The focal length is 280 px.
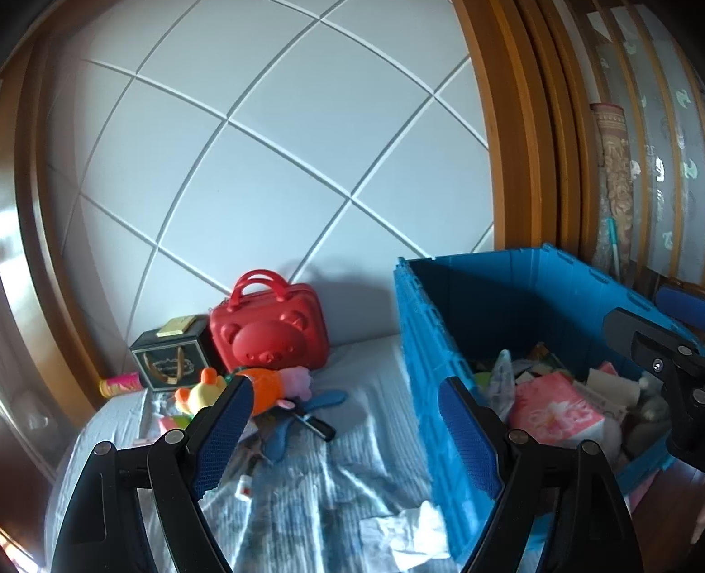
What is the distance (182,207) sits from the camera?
0.663 m

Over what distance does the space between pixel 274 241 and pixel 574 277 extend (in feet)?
2.468

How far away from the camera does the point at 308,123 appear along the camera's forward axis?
64.9 cm

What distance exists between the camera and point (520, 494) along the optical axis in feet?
0.137

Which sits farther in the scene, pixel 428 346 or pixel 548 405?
pixel 428 346

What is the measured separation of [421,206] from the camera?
0.773 metres

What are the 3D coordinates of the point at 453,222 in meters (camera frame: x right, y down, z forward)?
(0.308, -0.199, 0.804)

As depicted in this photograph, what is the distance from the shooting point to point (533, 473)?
0.156ft

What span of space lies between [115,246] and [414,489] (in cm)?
102.6

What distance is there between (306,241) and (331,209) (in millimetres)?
114

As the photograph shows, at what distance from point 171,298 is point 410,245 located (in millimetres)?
755

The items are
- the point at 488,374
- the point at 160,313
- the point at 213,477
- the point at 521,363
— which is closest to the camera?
the point at 213,477

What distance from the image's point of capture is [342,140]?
2.228ft

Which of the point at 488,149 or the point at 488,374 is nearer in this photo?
the point at 488,374

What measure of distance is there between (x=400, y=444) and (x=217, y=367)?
0.550 m

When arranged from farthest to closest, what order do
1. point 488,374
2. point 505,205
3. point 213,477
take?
point 505,205, point 488,374, point 213,477

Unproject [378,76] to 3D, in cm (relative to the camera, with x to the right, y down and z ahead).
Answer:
(7.4, -59.7, 62.3)

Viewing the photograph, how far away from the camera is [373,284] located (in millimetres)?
832

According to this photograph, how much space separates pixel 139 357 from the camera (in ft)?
2.107

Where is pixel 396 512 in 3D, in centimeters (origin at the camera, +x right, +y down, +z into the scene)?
(7.3, 36.3, 33.8)

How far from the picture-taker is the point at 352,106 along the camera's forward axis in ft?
2.127

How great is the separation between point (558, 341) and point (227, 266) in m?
0.891
